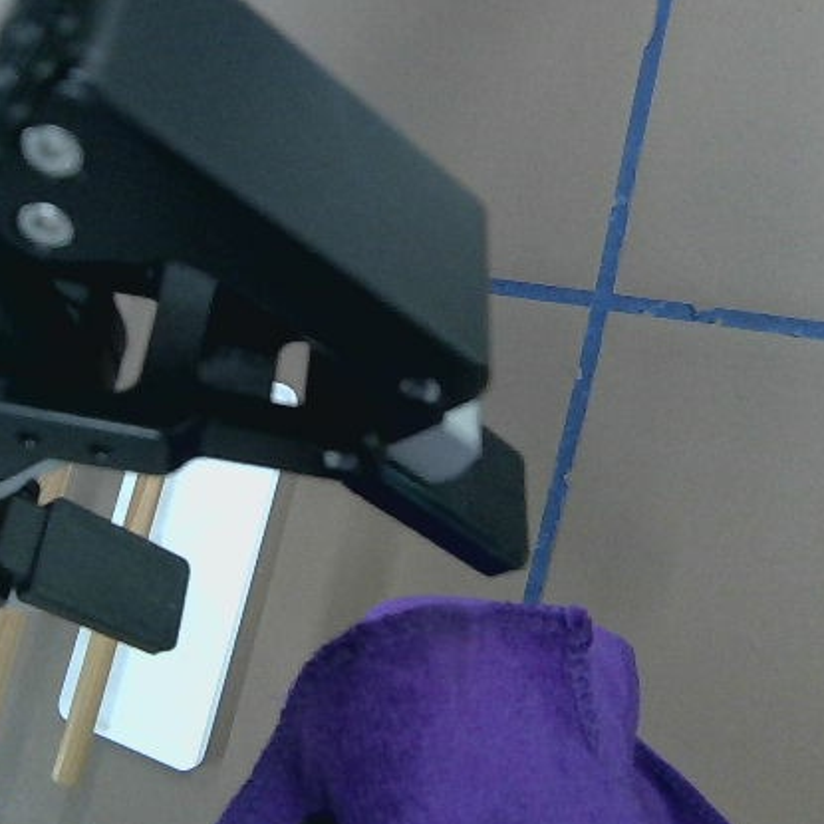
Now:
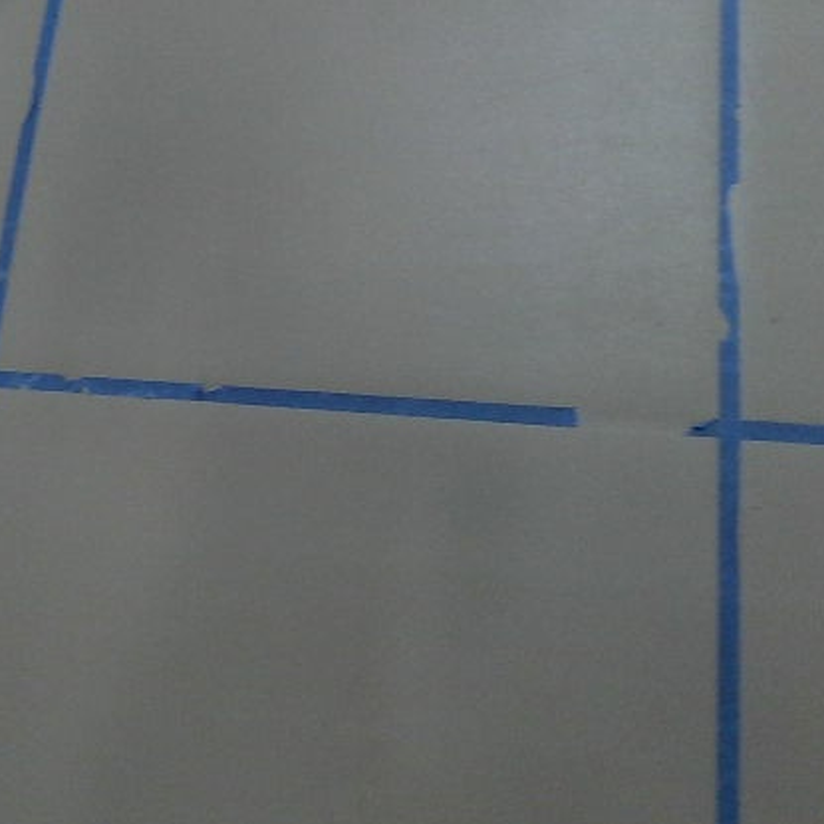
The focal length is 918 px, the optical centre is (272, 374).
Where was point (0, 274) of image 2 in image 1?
[620, 200]
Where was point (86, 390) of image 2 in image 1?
[720, 321]
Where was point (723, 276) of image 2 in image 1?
out of view
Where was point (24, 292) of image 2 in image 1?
[650, 218]
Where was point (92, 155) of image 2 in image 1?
[730, 80]
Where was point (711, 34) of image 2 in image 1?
out of view
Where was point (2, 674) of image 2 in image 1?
[623, 589]
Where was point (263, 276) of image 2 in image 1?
out of view
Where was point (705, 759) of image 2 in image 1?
out of view
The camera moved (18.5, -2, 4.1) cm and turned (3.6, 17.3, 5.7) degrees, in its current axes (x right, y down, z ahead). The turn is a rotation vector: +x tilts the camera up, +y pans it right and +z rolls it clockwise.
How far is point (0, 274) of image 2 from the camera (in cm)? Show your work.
Match in image 1: (620, 200)
Lens distortion: small
With the camera's turn undone = (620, 200) rotated by (-3.6, -17.3, -5.7) degrees = (311, 250)
Disparity in x = 311 - 0 = 311 px
Pixels from centre = 311 - 272 = 39 px
Depth = (focal length * move right - pixels from centre * move ahead) / disparity = (918 * 18.5 - 39 * 4.1) / 311 = (16983 - 159.9) / 311 = 16823.1 / 311 = 54.1 cm
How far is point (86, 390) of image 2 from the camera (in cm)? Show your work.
Match in image 1: (720, 321)
Lens distortion: small
With the camera's turn undone = (720, 321) rotated by (-3.6, -17.3, -5.7) degrees = (408, 354)
Disparity in x = 408 - 86 = 322 px
Pixels from centre = 408 - 272 = 136 px
Depth = (focal length * move right - pixels from centre * move ahead) / disparity = (918 * 18.5 - 136 * 4.1) / 322 = (16983 - 557.6) / 322 = 16425.4 / 322 = 51.0 cm
